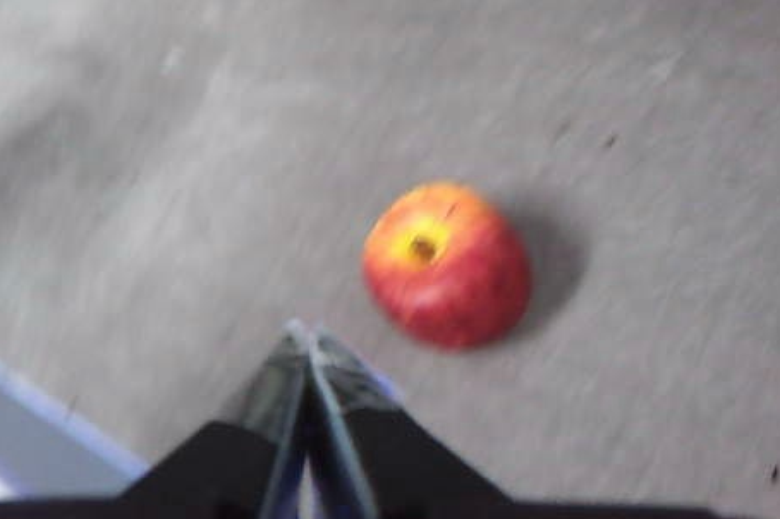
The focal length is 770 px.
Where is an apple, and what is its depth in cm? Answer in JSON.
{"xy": [449, 263], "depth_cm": 32.2}
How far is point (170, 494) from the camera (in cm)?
7.9
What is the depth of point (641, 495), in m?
0.309
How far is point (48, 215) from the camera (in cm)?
54.3
